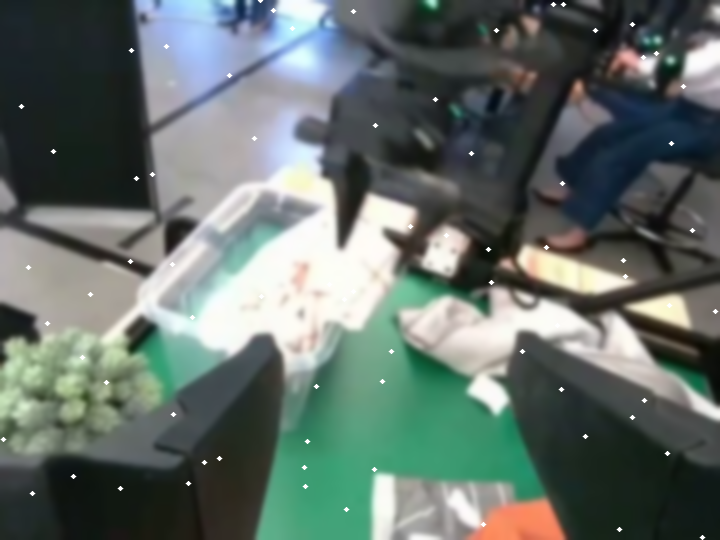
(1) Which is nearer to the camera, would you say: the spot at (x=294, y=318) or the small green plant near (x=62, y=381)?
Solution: The small green plant near (x=62, y=381)
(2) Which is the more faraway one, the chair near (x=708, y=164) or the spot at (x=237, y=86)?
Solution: The spot at (x=237, y=86)
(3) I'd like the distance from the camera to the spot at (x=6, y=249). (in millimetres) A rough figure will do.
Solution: ~1795 mm
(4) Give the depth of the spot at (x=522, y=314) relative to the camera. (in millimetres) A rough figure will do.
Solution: ~678 mm
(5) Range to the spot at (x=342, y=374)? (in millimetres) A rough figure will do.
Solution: ~597 mm
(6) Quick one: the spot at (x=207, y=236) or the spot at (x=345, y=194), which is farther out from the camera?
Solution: The spot at (x=207, y=236)
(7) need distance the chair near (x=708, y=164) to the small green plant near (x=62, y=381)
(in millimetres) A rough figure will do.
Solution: ~2446 mm
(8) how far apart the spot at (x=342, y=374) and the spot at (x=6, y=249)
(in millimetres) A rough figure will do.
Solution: ~1792 mm
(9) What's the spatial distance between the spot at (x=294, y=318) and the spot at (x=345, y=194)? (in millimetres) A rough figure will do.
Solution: ~165 mm
